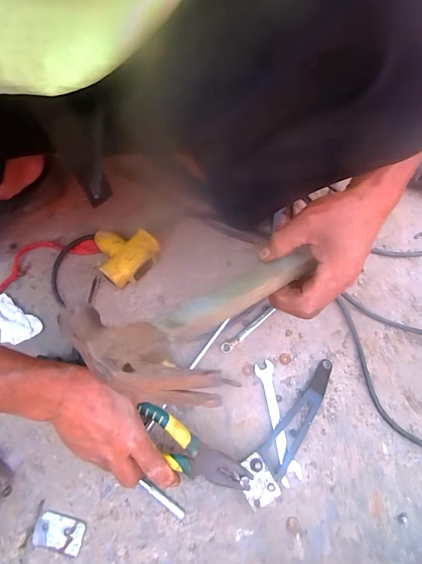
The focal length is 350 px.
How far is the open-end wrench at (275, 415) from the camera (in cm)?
43.3
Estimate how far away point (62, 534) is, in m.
0.383
